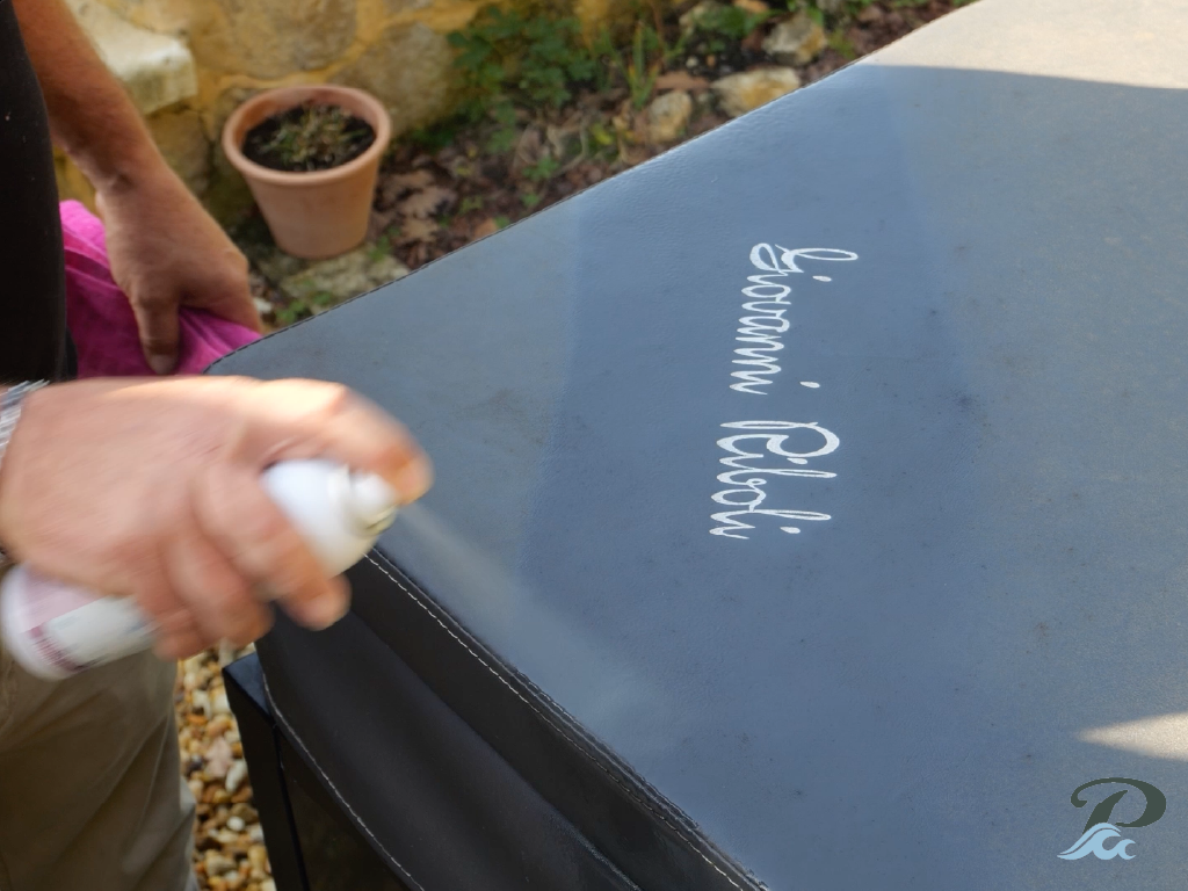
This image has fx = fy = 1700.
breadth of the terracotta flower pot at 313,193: 0.22m
